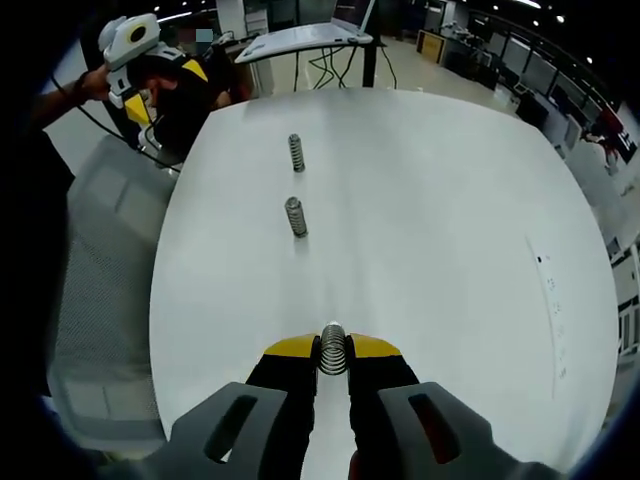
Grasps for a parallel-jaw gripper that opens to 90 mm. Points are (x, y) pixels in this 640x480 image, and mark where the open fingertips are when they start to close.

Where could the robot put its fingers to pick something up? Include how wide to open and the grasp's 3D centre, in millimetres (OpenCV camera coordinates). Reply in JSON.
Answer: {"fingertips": [[279, 223], [315, 218]], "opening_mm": 37, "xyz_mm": [-32, -24, 212]}

